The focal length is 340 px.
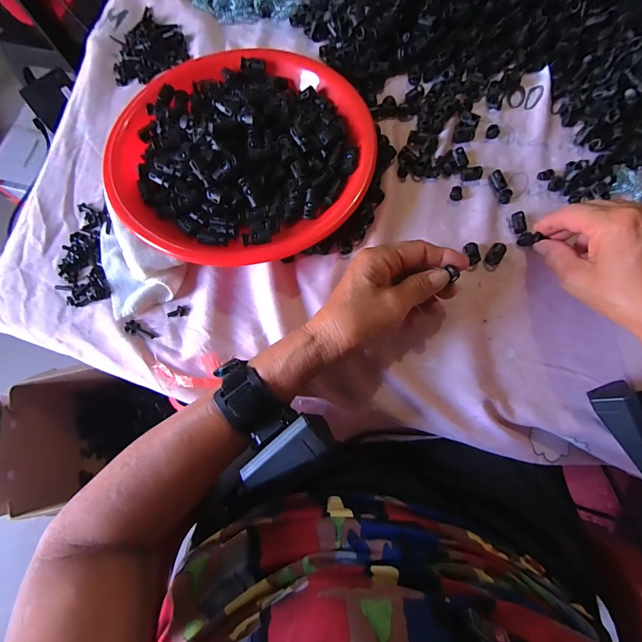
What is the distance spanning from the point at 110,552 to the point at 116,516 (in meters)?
0.021

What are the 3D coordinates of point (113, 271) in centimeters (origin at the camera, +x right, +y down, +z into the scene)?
(-20.1, -4.8, 33.1)

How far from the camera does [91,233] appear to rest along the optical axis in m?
0.343

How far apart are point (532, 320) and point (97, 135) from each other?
493mm

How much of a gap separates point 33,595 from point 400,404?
10.84 inches

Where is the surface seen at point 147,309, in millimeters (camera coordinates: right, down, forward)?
(-168, -11, 329)

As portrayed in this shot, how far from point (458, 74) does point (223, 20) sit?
0.283 metres

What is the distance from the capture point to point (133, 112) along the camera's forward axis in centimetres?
34.5

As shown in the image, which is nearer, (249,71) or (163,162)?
(163,162)

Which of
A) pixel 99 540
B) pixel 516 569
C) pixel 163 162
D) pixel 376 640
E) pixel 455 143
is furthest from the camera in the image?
pixel 455 143

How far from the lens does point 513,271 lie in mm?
330

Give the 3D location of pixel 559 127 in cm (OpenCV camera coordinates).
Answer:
(25.6, -20.8, 36.6)

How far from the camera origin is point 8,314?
327 mm

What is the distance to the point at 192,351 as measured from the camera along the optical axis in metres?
0.315

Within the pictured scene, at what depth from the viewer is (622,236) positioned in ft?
0.802

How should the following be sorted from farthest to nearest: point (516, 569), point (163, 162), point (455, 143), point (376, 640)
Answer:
1. point (455, 143)
2. point (163, 162)
3. point (516, 569)
4. point (376, 640)

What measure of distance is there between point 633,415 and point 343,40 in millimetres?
460

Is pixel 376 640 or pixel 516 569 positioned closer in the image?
pixel 376 640

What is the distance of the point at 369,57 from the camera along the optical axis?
0.370 meters

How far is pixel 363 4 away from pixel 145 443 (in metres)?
0.481

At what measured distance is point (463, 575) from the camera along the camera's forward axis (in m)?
0.237

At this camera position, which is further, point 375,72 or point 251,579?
point 375,72

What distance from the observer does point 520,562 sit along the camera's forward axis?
0.878ft
